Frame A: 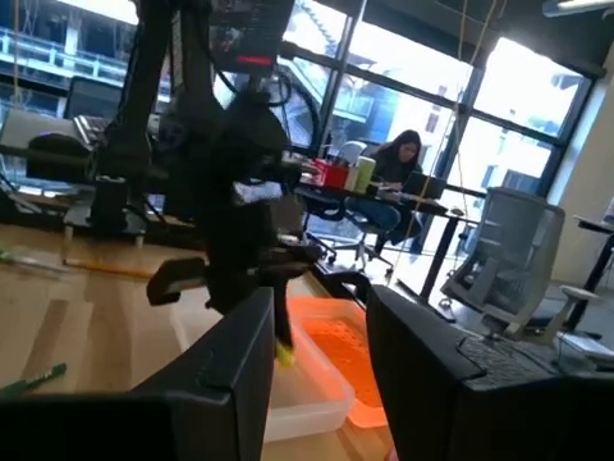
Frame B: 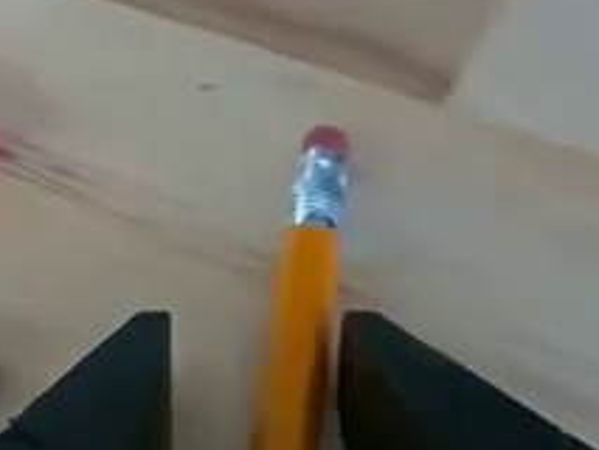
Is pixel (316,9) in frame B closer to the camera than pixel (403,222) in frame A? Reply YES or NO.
YES

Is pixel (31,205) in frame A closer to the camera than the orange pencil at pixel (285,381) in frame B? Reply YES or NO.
NO

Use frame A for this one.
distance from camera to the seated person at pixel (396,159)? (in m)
3.1

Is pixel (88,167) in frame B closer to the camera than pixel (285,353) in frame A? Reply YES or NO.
YES

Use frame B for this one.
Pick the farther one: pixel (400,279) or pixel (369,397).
pixel (400,279)

